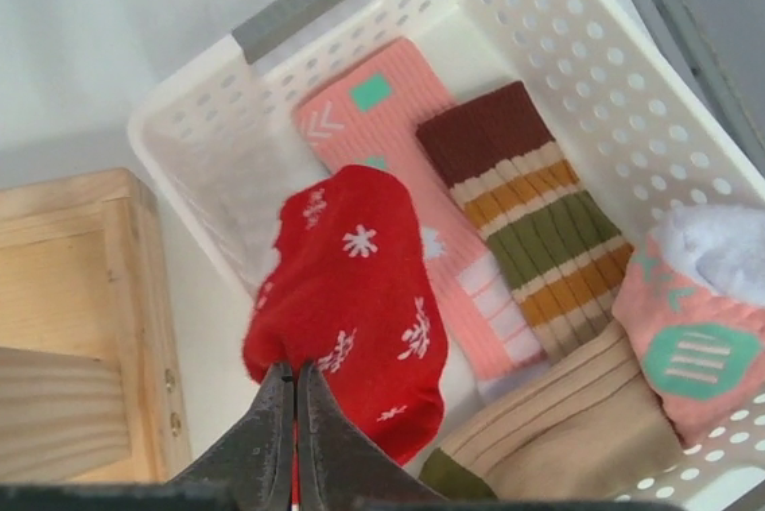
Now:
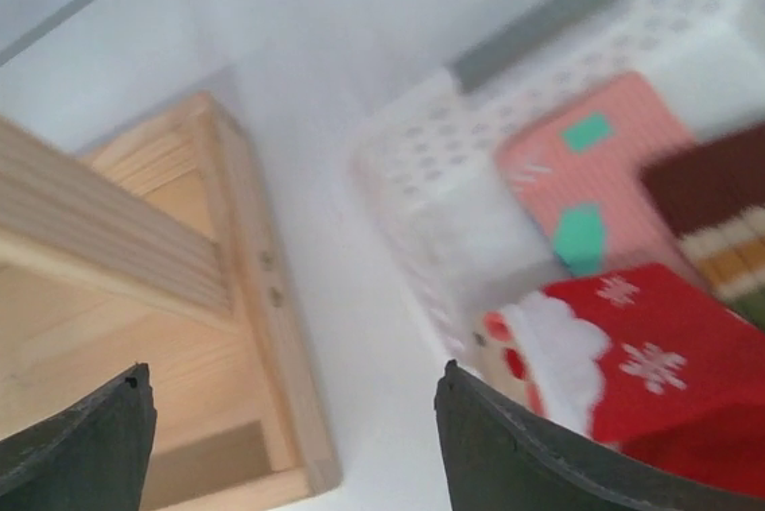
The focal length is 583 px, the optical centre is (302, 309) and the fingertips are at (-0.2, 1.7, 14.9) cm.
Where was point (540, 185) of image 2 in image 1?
[335, 140]
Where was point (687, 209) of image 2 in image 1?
[455, 162]
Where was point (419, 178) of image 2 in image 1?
[216, 143]
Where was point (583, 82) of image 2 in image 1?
[354, 53]
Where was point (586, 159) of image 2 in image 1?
[372, 116]
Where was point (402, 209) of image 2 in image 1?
[199, 174]
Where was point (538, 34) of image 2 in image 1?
[310, 5]
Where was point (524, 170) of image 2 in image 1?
[320, 127]
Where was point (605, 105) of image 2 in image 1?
[384, 67]
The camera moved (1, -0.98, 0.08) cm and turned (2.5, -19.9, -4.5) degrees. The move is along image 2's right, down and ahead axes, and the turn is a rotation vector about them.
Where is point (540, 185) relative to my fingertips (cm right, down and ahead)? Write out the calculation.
In image 1: (335, 140)
Lens distortion: small, but the point shifts too little to triangulate reliably
Depth ≈ 29.3 cm
Right of the camera ≈ 12.1 cm
Down from the camera ≈ -6.3 cm
From the fingertips = (right, down, depth) − fingertips = (12.1, -6.3, 29.3) − (-0.2, 1.7, 14.9) = (12.3, -8.0, 14.4) cm
If I closed now, would that point be between the fingertips? no
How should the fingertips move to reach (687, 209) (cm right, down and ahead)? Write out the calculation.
In image 1: (455, 162)
Lens distortion: small, but the point shifts too little to triangulate reliably
Depth ≈ 26.4 cm
Right of the camera ≈ 17.7 cm
Down from the camera ≈ -4.6 cm
From the fingertips = (right, down, depth) − fingertips = (17.7, -4.6, 26.4) − (-0.2, 1.7, 14.9) = (17.9, -6.3, 11.5) cm
If I closed now, would that point be between the fingertips? no
